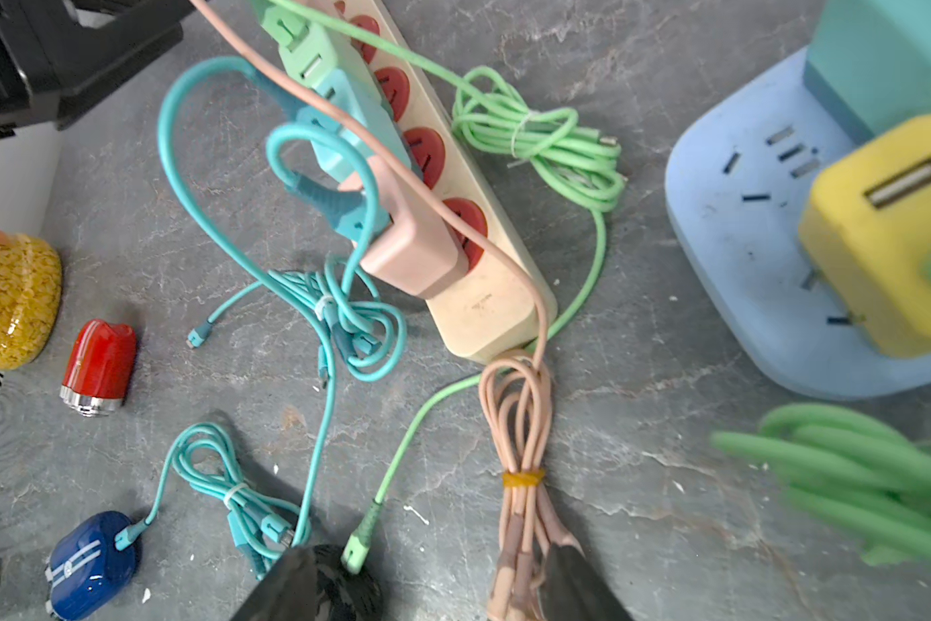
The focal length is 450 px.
Would `dist(the green plug at (x=358, y=545)) > dist(the blue power block at (x=740, y=223))` evaluate to true, with dist measured from the camera?
Yes
Ignoring the half of the frame that the blue power block at (x=740, y=223) is in, which half remains to look at, left or right?
Left
Does the blue power block at (x=740, y=223) fail to be farther from the camera than the green plug at (x=358, y=545)?
Yes
Suppose the blue power block at (x=740, y=223) stays put and the green plug at (x=358, y=545) is blown away from it. Would the green plug at (x=358, y=545) drift to the right in the photo?
No
Which of the green plug at (x=358, y=545) or the blue power block at (x=740, y=223) has the larger y coordinate if y increases upward in the image?
The blue power block
